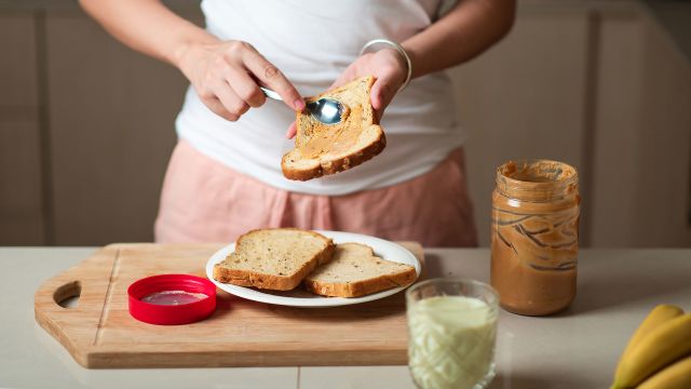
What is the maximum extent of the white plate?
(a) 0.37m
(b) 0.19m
b
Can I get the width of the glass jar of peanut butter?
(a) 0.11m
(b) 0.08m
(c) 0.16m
b
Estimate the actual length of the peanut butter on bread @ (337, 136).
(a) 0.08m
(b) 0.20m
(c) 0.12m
c
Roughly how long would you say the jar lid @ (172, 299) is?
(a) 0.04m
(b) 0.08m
b
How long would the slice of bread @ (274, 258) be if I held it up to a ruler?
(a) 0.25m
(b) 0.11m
b
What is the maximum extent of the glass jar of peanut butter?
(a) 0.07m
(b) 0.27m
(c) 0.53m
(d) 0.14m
d
